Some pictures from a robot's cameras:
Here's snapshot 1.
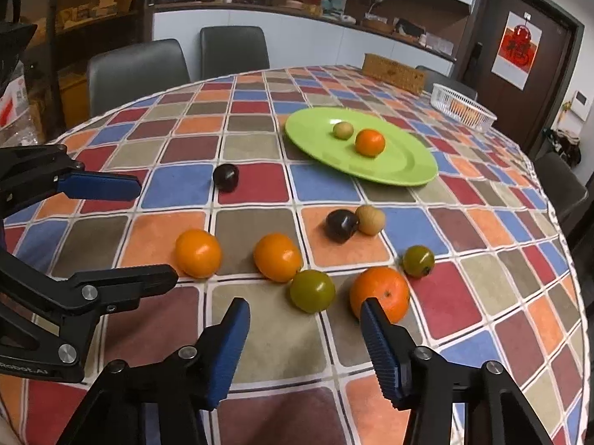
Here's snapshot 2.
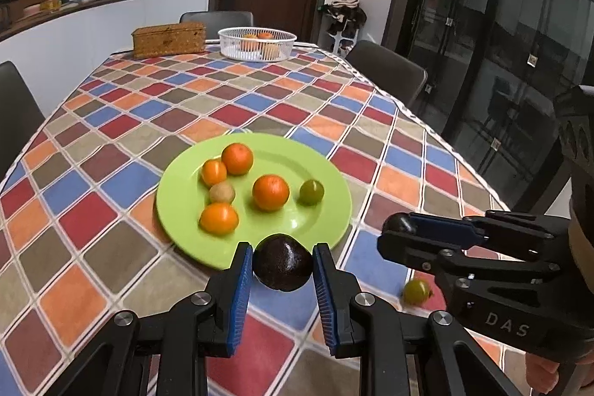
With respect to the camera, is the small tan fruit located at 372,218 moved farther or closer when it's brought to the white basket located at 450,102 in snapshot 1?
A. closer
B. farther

B

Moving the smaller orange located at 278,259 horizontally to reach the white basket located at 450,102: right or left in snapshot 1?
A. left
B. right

B

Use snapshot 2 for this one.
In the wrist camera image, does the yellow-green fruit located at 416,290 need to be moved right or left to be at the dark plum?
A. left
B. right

A

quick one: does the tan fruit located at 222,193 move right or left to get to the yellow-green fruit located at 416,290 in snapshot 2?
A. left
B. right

B

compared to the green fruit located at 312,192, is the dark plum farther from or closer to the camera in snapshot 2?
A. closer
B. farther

A

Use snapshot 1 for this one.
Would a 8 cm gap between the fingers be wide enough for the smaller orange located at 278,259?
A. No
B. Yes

B

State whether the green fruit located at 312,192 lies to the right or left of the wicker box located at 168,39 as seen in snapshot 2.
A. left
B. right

B

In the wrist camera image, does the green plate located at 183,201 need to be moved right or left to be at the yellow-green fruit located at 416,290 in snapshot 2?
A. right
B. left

A

